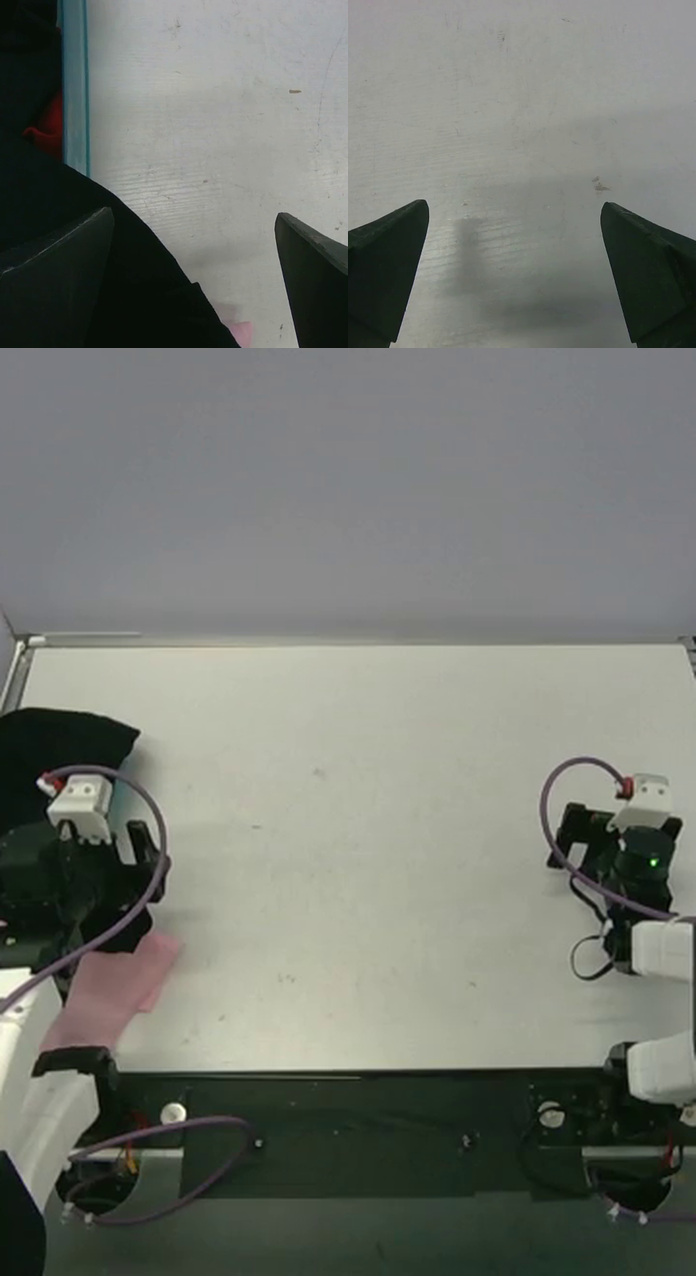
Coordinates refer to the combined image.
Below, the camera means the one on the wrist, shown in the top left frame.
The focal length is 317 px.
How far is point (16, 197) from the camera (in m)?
0.163
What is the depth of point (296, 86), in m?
0.298
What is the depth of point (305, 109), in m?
0.296
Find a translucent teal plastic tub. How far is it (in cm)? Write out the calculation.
Position in the image: (75, 82)
Endpoints: (63, 81), (88, 81)
Apparent size = 88 - 63 = 25 px
True size ~ 1.4 cm
Distance = focal length * true size / apparent size = 317 * 1.4 / 25 = 17.8 cm
